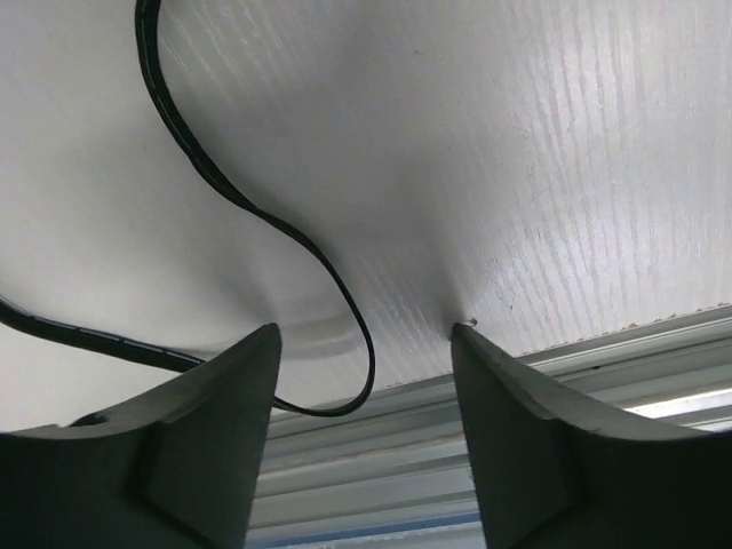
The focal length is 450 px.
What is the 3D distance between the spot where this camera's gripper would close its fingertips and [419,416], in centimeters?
5.8

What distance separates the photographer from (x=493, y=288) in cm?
13.9

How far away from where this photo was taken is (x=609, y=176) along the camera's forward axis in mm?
112

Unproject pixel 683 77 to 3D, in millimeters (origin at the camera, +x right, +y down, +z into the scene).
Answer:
(74, -47, 96)

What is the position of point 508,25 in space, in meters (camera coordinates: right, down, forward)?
(0.034, -0.057, 0.094)

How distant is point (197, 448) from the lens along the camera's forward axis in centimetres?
8.3

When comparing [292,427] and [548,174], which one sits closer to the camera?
[548,174]

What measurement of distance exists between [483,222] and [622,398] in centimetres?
9.5

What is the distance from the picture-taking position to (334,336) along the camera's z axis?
160 mm

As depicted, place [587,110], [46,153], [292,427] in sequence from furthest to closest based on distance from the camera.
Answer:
[292,427] → [46,153] → [587,110]

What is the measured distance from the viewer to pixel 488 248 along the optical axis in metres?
0.130

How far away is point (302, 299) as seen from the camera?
0.493 feet

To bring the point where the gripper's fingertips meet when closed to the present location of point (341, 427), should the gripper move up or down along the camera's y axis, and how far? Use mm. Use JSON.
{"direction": "down", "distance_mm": 43}

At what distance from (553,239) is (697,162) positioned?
38 millimetres

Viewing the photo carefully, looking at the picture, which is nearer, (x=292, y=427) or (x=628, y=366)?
(x=628, y=366)

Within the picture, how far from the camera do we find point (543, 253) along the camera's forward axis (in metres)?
0.129

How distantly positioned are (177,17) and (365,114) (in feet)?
0.155

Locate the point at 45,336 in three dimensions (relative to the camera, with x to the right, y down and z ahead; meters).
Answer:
(-0.115, 0.017, 0.169)

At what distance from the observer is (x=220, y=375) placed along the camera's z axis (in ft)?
0.325

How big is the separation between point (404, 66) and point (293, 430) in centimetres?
15.7

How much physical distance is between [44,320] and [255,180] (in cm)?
10.7

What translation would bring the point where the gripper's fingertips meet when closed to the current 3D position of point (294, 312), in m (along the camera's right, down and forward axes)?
(-0.018, -0.009, 0.005)

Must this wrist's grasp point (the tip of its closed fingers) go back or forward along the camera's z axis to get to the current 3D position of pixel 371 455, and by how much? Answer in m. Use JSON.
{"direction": "forward", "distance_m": 0.055}

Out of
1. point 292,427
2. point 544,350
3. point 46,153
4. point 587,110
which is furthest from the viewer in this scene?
point 292,427

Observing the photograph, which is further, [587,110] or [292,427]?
[292,427]

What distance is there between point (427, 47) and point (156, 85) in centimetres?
6.6

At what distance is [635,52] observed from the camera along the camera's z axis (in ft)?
0.309
